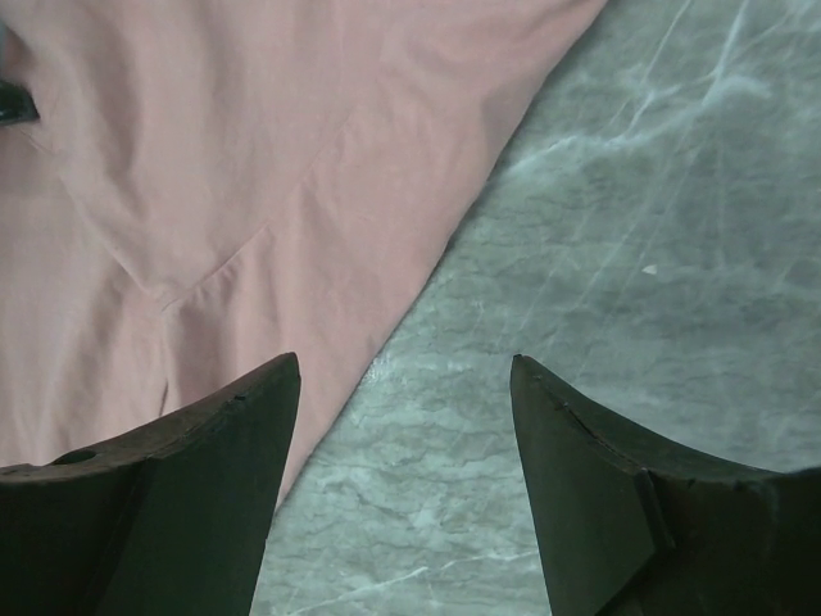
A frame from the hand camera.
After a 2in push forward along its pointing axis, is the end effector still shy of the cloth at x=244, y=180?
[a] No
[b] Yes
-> b
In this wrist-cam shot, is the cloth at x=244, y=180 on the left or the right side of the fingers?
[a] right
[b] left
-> b
